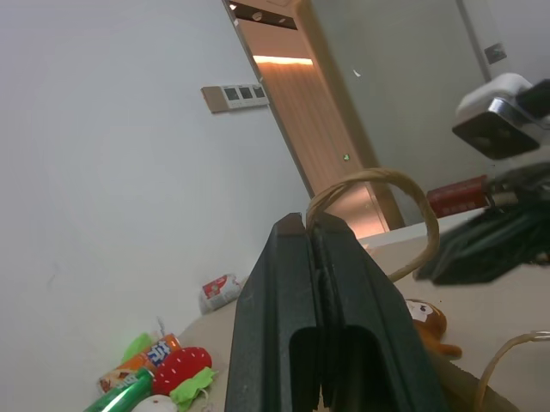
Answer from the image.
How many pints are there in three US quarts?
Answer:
There are six pints in three US quarts.
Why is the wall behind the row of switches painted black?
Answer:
The wall behind the switches isn't black; it's a pale white or grey.
What's the length of the vector from the spot at pixel column 424, row 319 to the surface at column 137, row 336 in m?
Answer:
The spot at pixel column 424, row 319 and the surface at column 137, row 336 are 0.580 m apart.
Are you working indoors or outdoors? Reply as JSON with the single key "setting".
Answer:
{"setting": "indoors"}
What's the camera depth reading for the spot at pixel column 424, row 319 in m?
Answer:
The spot at pixel column 424, row 319 appears at a camera distance of 0.375 m.
How far off is the surface at column 88, row 60 from whoever took this picture in m?
Answer:
From where the picture was taken, the surface at column 88, row 60 is about 0.820 m away.
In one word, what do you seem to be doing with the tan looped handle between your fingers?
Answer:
Grasping
